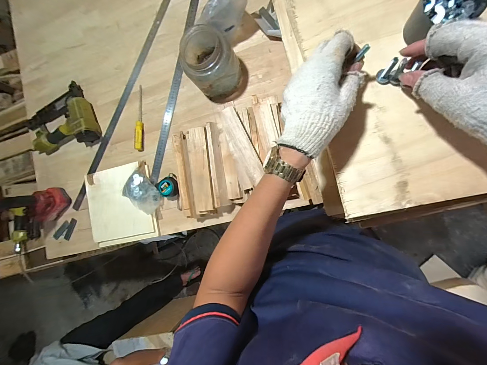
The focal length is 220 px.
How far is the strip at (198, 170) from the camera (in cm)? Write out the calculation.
Edges: (195, 127), (205, 213)
Real size parallel to the image plane ≈ 25.5 cm
Apparent size = √((205 − 195)² + (213 − 127)²) = 87 px
Distance from the camera = focal length × real size / apparent size = 220 × 25.5 / 87 = 64.5 cm
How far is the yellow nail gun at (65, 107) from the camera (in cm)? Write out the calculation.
Edges: (28, 128), (92, 105)
Real size parallel to the image plane ≈ 24.0 cm
Apparent size = √((92 − 28)² + (128 − 105)²) = 68 px
Distance from the camera = focal length × real size / apparent size = 220 × 24.0 / 68 = 77.6 cm
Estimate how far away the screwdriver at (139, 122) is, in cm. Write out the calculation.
Edges: (139, 86), (139, 151)
Real size parallel to the image plane ≈ 21.9 cm
Apparent size = 151 − 86 = 65 px
Distance from the camera = focal length × real size / apparent size = 220 × 21.9 / 65 = 74.1 cm
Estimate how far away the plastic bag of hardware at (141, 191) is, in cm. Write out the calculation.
Edges: (128, 178), (159, 205)
Real size parallel to the image plane ≈ 13.6 cm
Apparent size = √((159 − 128)² + (205 − 178)²) = 41 px
Distance from the camera = focal length × real size / apparent size = 220 × 13.6 / 41 = 73.0 cm
